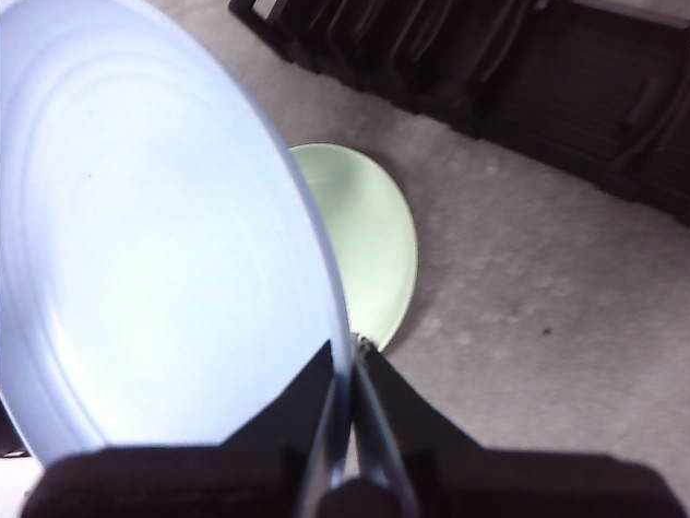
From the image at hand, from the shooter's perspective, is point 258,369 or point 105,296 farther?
point 105,296

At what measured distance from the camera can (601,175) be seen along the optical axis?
315 mm

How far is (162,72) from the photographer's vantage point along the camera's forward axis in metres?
0.158

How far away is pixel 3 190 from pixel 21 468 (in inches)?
18.96

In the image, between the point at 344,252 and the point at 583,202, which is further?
the point at 344,252

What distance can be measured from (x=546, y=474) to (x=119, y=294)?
19.1cm

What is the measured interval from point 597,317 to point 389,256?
15.3cm

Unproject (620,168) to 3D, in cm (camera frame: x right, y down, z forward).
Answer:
(17.0, -5.6, 30.2)

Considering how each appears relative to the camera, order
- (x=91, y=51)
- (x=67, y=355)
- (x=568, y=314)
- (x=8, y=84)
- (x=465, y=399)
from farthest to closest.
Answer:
(x=465, y=399) > (x=568, y=314) > (x=67, y=355) > (x=8, y=84) > (x=91, y=51)

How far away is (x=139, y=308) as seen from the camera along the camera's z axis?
20.2 cm

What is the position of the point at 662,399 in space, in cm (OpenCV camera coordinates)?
(19.3, 8.5, 29.8)

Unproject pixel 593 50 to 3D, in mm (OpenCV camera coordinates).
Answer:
(173, -145, 341)

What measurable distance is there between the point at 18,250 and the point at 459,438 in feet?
0.725

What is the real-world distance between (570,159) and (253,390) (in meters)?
0.261

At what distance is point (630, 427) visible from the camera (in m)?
0.303

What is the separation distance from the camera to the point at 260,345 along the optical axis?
16.9 centimetres

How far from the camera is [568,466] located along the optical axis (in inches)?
2.25

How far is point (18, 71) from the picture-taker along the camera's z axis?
184 mm

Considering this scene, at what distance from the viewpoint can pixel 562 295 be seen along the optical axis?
33.2cm

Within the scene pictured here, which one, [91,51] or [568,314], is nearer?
[91,51]

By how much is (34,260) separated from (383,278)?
9.44 inches

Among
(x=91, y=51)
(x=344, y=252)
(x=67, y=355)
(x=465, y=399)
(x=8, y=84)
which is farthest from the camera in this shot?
(x=344, y=252)

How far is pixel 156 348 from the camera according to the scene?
0.201 m
